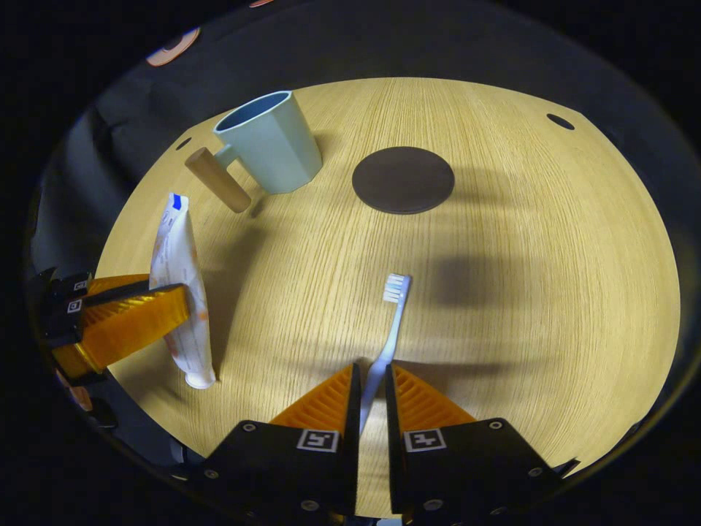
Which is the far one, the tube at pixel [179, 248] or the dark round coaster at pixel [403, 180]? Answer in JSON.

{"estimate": "dark round coaster"}

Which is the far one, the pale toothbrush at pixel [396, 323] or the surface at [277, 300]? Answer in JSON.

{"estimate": "surface at [277, 300]"}

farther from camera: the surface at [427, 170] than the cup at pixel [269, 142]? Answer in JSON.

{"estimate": true}

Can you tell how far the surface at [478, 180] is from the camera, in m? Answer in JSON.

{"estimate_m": 0.167}

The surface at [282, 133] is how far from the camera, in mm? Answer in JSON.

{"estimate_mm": 148}

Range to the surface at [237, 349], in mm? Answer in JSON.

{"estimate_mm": 158}

